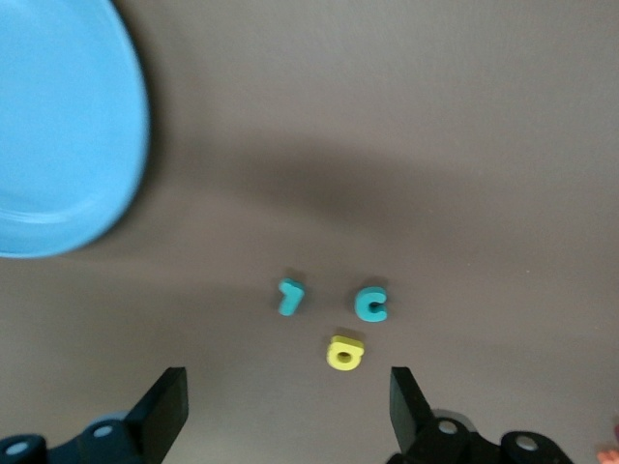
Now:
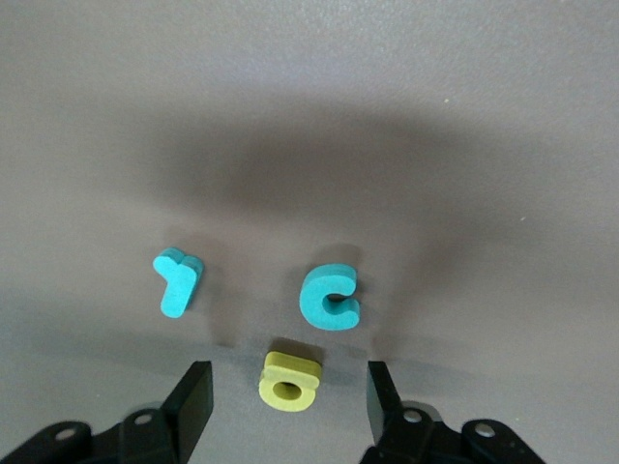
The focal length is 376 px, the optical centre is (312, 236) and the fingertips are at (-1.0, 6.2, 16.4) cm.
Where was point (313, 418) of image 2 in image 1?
[357, 374]
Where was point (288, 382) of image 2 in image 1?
[344, 352]
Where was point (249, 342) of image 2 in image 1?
[324, 329]
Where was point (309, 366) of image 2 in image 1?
[357, 342]
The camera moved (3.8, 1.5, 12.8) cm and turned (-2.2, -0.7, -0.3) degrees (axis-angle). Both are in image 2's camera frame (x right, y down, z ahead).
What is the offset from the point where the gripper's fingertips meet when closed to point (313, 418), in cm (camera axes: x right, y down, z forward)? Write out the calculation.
Same point in image 1: (357, 374)
Lens distortion: small
With the camera's turn undone = (357, 374) rotated by (2.2, 0.7, 0.3) degrees = (360, 358)
Parallax in y = 358 − 418 = -60 px
Pixels from centre = 358 − 236 = 122 px
Depth = (focal length × move down − pixels from centre × move ahead) / parallax = (376 × 1.5 − 122 × 12.8) / (-60) = (564 − 1561.6) / (-60) = -997.6 / (-60) = 16.6 cm
Right of the camera = (x − centre x) × depth / focal length = (313 − 312) × 16.6 / 376 = 0.0 cm
Down from the camera = (y − centre y) × depth / focal length = (418 − 236) × 16.6 / 376 = 8.0 cm
Offset = (right, down, depth) − fingertips = (0.0, 8.0, 16.6) − (-1.0, 6.2, 16.4) = (1.0, 1.8, 0.2) cm
Is that point where the fingertips would close? no
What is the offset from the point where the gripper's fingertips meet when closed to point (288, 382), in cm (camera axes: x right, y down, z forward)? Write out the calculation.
Same point in image 1: (344, 352)
Lens distortion: small
With the camera's turn undone = (344, 352) rotated by (2.2, 0.7, 0.3) degrees = (348, 337)
Parallax in x = 348 − 288 = 60 px
Pixels from centre = 348 − 312 = 36 px
Depth = (focal length × move right − pixels from centre × move ahead) / parallax = (376 × 3.8 − 36 × 12.8) / 60 = (1428.8 − 460.8) / 60 = 968 / 60 = 16.1 cm
Right of the camera = (x − centre x) × depth / focal length = (288 − 312) × 16.1 / 376 = -1.0 cm
Down from the camera = (y − centre y) × depth / focal length = (382 − 236) × 16.1 / 376 = 6.3 cm
Offset = (right, down, depth) − fingertips = (-1.0, 6.3, 16.1) − (-1.0, 6.2, 16.4) = (0.0, 0.1, -0.3) cm
Is that point where the fingertips would close? yes
